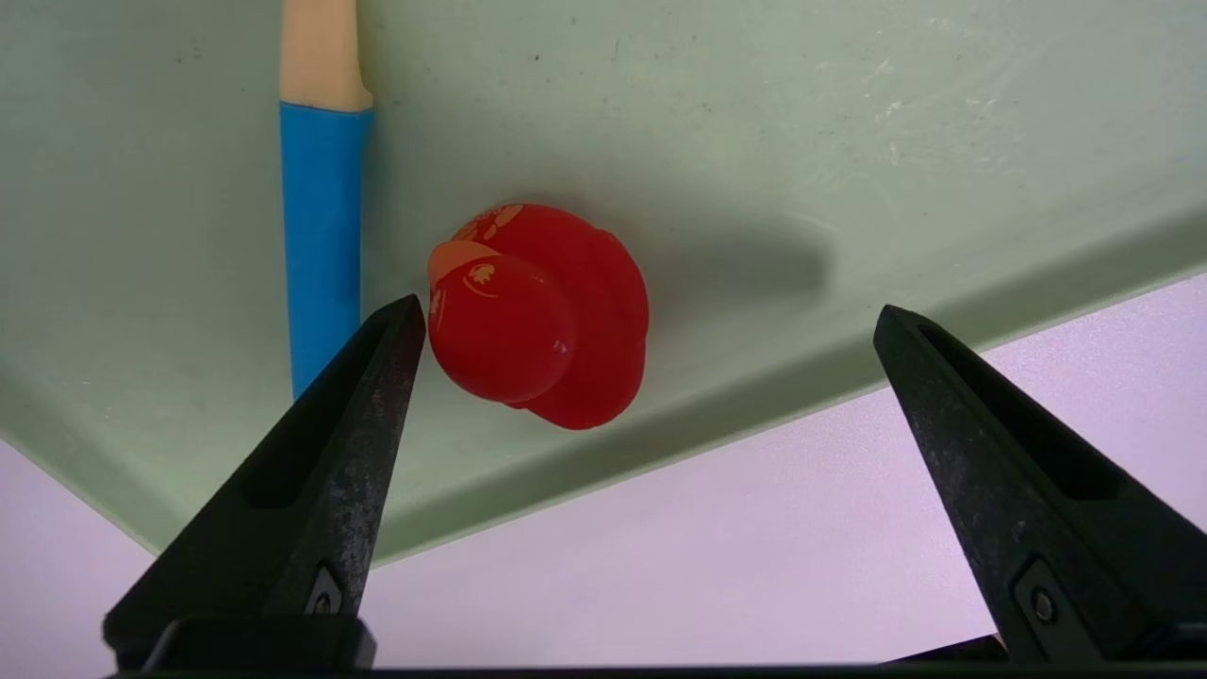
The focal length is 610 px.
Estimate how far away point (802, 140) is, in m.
0.13
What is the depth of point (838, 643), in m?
0.22
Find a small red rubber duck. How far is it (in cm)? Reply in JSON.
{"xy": [538, 312], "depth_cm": 10.4}
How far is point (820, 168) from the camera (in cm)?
13.0
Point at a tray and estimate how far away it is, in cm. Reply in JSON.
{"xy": [835, 157], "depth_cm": 12.8}
